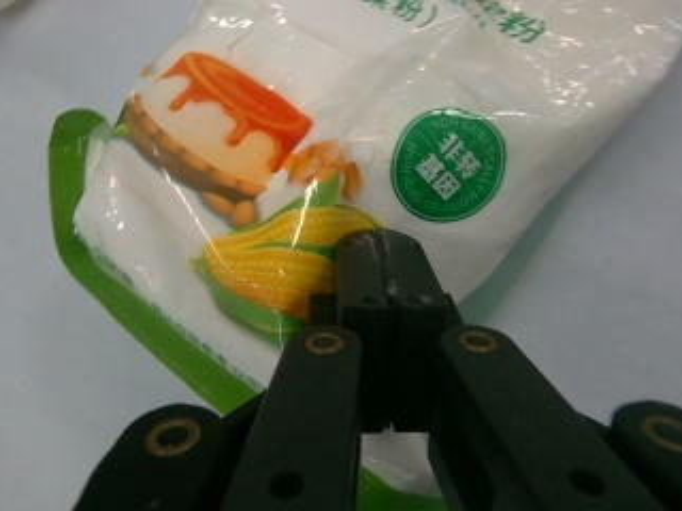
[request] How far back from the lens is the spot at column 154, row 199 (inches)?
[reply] 4.6
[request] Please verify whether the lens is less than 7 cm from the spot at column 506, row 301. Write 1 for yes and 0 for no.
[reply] 0
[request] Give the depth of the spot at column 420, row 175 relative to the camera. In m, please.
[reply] 0.097
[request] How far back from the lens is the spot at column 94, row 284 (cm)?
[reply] 14.8
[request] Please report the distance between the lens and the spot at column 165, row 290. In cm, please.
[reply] 11.4
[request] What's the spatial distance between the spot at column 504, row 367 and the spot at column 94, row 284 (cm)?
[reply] 13.1
